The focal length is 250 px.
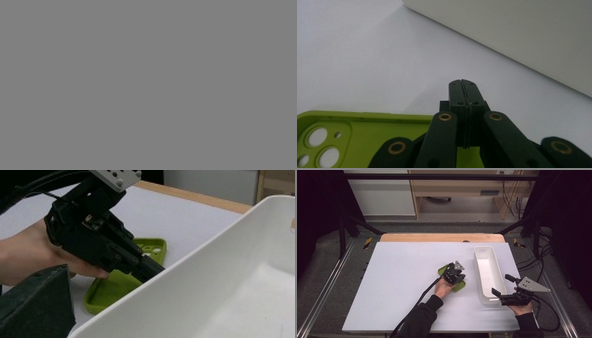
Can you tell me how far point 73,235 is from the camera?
242mm

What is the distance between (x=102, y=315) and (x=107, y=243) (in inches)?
4.80

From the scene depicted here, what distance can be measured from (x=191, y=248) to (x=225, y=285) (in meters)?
0.130

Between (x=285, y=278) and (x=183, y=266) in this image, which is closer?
(x=183, y=266)

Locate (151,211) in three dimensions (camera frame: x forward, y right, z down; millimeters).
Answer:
(513, 8, -87)

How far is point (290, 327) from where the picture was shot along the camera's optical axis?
22.9cm

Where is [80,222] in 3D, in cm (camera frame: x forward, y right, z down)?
(24.3, -6.2, -2.9)

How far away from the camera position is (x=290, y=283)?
0.920 ft

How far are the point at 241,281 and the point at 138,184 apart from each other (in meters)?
0.502

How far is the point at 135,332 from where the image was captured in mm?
169

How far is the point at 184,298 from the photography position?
19.9cm

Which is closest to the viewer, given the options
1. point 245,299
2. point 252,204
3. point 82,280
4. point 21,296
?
point 21,296

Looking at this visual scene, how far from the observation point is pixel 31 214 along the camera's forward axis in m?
0.549

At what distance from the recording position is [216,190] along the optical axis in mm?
1636

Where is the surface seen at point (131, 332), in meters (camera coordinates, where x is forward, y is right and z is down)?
(0.165, -0.010, 0.051)

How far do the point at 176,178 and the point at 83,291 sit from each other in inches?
64.73

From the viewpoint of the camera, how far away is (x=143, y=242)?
385mm

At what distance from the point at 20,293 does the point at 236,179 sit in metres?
1.622

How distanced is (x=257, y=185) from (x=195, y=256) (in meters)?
1.454

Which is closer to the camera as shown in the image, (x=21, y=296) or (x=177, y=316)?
(x=21, y=296)

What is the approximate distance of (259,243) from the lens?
0.287m

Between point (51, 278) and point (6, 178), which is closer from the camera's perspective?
point (51, 278)

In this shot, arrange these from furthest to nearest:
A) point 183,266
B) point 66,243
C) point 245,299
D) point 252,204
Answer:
point 252,204
point 245,299
point 66,243
point 183,266
